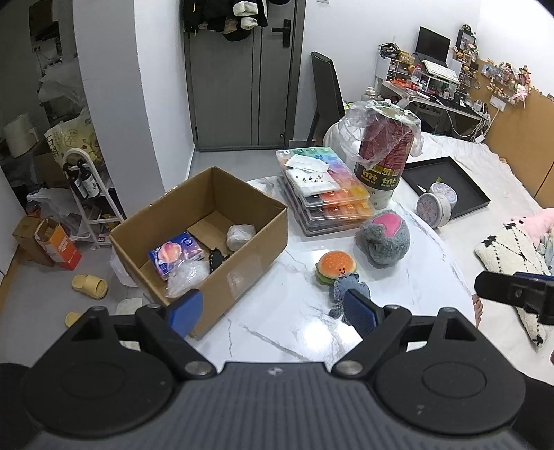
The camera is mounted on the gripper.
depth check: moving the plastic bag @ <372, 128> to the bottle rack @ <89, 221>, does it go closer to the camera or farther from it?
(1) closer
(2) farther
2
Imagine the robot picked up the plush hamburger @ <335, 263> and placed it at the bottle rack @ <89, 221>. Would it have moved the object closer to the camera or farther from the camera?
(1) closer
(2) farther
2
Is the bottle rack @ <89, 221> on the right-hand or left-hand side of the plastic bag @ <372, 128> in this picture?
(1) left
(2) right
1
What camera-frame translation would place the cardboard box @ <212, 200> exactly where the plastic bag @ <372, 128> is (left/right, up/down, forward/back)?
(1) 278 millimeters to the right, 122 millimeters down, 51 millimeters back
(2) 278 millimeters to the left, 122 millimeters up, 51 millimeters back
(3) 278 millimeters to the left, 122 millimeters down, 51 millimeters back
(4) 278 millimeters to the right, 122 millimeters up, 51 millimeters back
4
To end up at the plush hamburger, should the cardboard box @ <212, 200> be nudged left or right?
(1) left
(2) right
2
